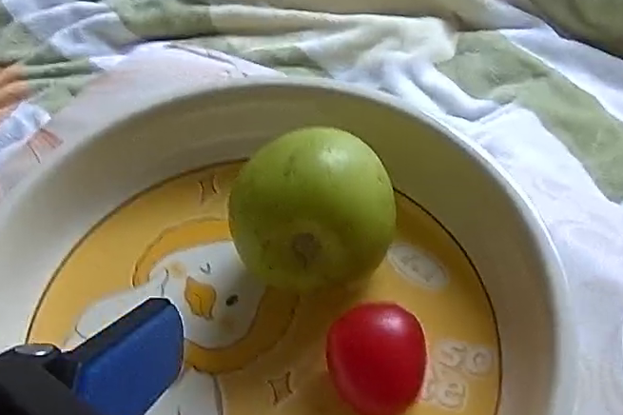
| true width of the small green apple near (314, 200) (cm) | 5.0 |
